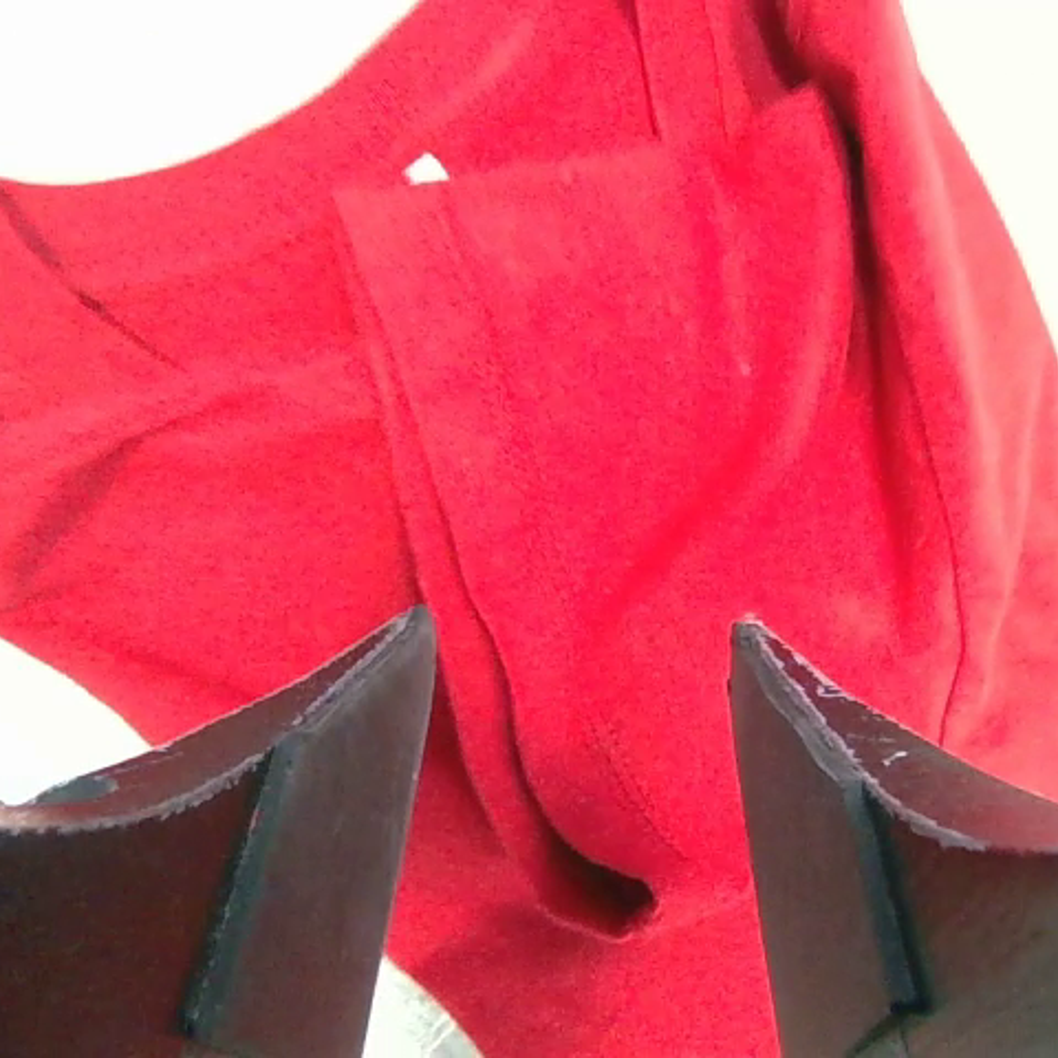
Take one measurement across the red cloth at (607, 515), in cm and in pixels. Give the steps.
True size ≈ 25.1 cm
Edge pixels: (136, 722), (1040, 326)
Apparent size = √((1040 − 136)² + (722 − 326)²) = 987 px
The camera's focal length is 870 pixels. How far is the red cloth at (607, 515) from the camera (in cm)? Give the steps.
Depth = focal length × true size ÷ apparent size = 870 × 25.1 ÷ 987 = 22.1 cm
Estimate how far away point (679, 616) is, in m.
0.209
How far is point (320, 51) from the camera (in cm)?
19.1
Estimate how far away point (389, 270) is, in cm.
19.1
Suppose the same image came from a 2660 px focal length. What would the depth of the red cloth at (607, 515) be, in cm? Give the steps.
Depth = focal length × true size ÷ apparent size = 2660 × 25.1 ÷ 987 = 67.6 cm
